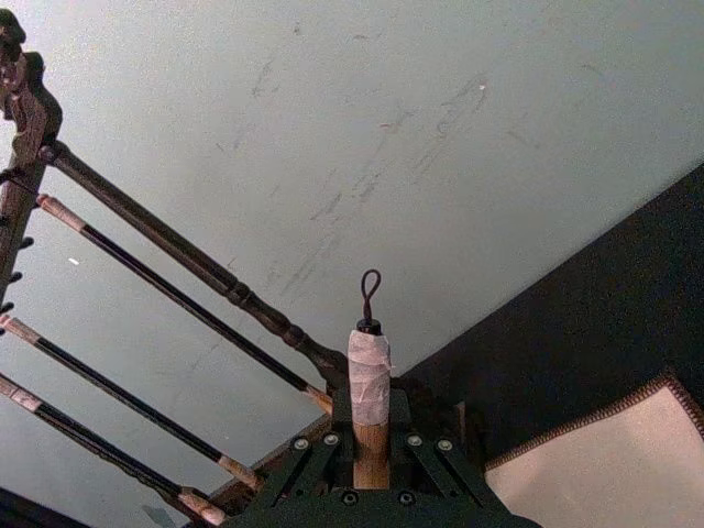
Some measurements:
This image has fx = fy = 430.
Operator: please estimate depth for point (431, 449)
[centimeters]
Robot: That's 13.0 centimeters.
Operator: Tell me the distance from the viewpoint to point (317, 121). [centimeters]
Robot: The camera is 34.9 centimeters from point (317, 121).
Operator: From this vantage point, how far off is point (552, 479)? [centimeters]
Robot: The depth is 24.4 centimeters.
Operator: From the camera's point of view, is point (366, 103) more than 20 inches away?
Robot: No
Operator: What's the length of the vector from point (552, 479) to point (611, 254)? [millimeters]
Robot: Close to 172 millimeters.
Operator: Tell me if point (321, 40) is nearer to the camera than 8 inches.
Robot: No
